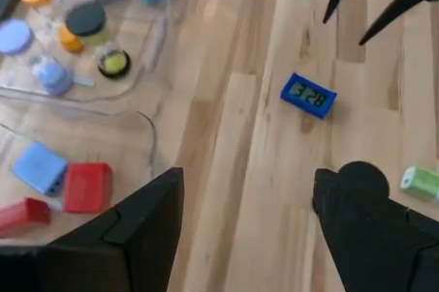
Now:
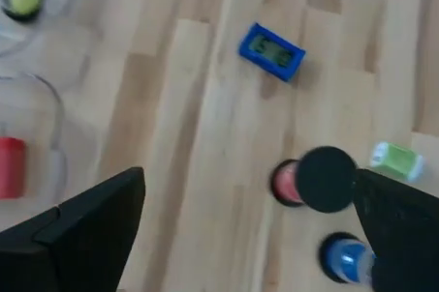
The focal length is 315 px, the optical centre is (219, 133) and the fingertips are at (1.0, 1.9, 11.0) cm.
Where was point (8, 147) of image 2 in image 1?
[102, 170]
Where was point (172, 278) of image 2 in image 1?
[230, 286]
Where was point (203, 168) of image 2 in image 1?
[255, 190]
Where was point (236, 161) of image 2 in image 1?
[283, 184]
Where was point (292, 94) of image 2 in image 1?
[327, 129]
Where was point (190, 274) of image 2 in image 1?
[246, 281]
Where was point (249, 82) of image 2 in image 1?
[290, 120]
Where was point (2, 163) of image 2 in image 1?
[98, 183]
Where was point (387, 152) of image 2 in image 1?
[414, 174]
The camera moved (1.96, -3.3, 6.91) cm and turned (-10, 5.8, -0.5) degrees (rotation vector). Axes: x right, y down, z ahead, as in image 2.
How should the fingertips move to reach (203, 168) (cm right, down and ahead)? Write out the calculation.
Same point in image 1: (255, 190)
Lens distortion: small
With the camera's turn undone = (255, 190) rotated by (10, -5.8, 0.5) degrees = (222, 134)
Disparity in y = 134 − 168 = -34 px
Pixels from centre = 134 − 133 = 1 px
Depth = (focal length × move down − pixels from centre × move ahead) ÷ disparity = (315 × (-3.3) − 1 × 6.91) ÷ (-34) = (-1039.5 − 6.91) ÷ (-34) = -1046.41 ÷ (-34) = 30.8 cm
Right of the camera = (x − centre x) × depth ÷ focal length = (203 − 219) × 30.8 ÷ 315 = -1.6 cm
Down from the camera = (y − centre y) × depth ÷ focal length = (168 − 133) × 30.8 ÷ 315 = 3.4 cm
From the fingertips = (right, down, depth) − fingertips = (-1.6, 3.4, 30.8) − (1.0, 1.9, 11.0) = (-2.6, 1.5, 19.8) cm
Is that point where the fingertips would close? no
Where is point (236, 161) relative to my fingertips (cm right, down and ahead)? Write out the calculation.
Same point in image 1: (283, 184)
Lens distortion: small
With the camera's turn undone = (283, 184) rotated by (10, -5.8, 0.5) degrees = (249, 129)
Disparity in y = 129 − 161 = -32 px
Pixels from centre = 129 − 133 = -4 px
Depth = (focal length × move down − pixels from centre × move ahead) ÷ disparity = (315 × (-3.3) − (-4) × 6.91) ÷ (-32) = (-1039.5 − (-27.64)) ÷ (-32) = -1011.86 ÷ (-32) = 31.6 cm
Right of the camera = (x − centre x) × depth ÷ focal length = (236 − 219) × 31.6 ÷ 315 = 1.7 cm
Down from the camera = (y − centre y) × depth ÷ focal length = (161 − 133) × 31.6 ÷ 315 = 2.8 cm
From the fingertips = (right, down, depth) − fingertips = (1.7, 2.8, 31.6) − (1.0, 1.9, 11.0) = (0.7, 0.9, 20.6) cm
Is that point where the fingertips would close? no
